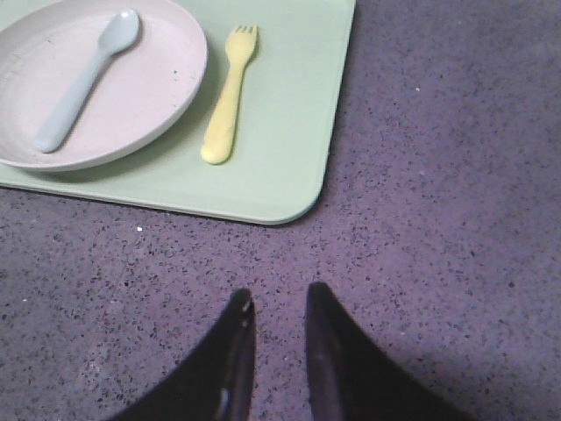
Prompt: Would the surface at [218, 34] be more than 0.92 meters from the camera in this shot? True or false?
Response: False.

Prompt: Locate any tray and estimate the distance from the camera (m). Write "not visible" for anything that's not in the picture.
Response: [280, 132], 0.330 meters

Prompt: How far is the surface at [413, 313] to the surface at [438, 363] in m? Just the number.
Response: 0.029

